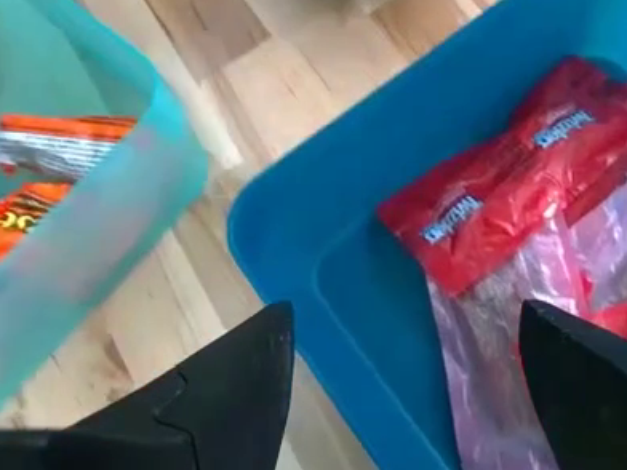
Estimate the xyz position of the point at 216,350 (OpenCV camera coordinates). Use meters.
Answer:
(-0.015, 0.018, 0.081)

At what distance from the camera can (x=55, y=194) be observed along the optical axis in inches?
9.26

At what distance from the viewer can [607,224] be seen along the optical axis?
0.184m

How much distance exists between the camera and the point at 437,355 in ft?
0.645

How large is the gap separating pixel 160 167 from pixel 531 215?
0.144 m

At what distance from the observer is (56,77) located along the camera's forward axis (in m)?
0.278

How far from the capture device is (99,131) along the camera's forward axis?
0.235m

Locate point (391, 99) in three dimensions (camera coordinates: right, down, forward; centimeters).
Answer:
(2.5, -4.3, 16.5)

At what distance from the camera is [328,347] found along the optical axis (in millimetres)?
178

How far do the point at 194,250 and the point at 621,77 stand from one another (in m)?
0.195

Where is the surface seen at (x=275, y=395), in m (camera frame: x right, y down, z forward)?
(-0.006, 0.027, 0.089)

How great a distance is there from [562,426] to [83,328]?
0.680ft

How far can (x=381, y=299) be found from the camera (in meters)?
0.207

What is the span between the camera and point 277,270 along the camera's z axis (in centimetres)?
18.2

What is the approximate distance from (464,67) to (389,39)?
80 mm

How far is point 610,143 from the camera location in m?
0.188

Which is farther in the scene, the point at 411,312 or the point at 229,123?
the point at 229,123

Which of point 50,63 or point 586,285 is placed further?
point 50,63

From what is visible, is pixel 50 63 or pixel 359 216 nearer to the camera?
pixel 359 216

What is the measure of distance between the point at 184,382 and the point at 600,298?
6.38 inches

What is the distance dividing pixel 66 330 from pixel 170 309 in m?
0.046

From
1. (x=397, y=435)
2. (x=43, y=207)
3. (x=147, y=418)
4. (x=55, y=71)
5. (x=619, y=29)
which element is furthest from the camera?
(x=55, y=71)

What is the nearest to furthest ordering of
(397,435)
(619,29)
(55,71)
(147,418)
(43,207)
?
(147,418)
(397,435)
(619,29)
(43,207)
(55,71)
